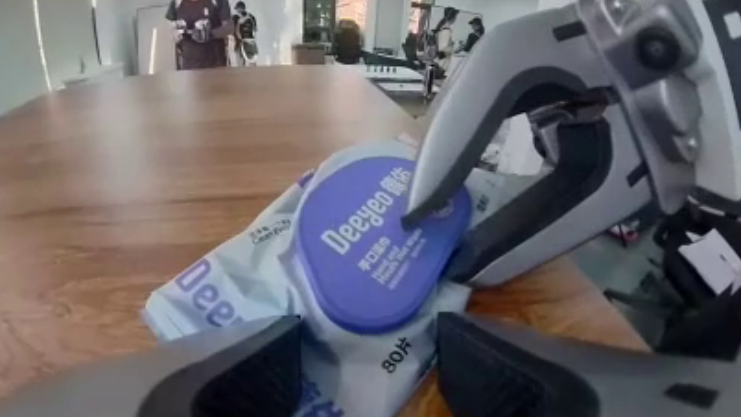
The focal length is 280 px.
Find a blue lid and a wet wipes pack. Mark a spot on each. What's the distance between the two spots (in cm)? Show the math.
Blue lid: at (373, 272), depth ≈ 10.9 cm
Wet wipes pack: at (329, 255), depth ≈ 11.3 cm
Difference in the image plane ≈ 1.9 cm
Depth difference = 11.3 − 10.9 = 0.4 cm
Distance = √(difference in the image plane² + depth difference²) = √(1.9² + 0.4²) = 1.9 cm
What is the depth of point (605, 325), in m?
0.114
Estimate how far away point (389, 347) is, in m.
0.093
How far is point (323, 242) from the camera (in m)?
0.118
